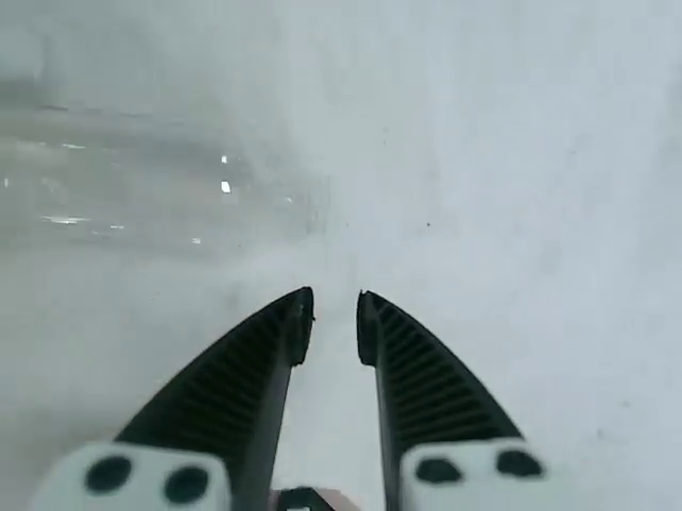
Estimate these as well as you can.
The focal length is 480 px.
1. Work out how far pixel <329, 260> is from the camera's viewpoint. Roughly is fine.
I'd estimate 17 cm.
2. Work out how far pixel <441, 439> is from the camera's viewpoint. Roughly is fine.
I'd estimate 9 cm.
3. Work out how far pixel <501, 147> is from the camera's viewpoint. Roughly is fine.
I'd estimate 16 cm.
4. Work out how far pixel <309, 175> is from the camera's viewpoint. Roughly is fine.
I'd estimate 16 cm.
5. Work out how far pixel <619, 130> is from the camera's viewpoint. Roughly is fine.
I'd estimate 16 cm.
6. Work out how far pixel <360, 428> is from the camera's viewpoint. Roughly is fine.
I'd estimate 20 cm.
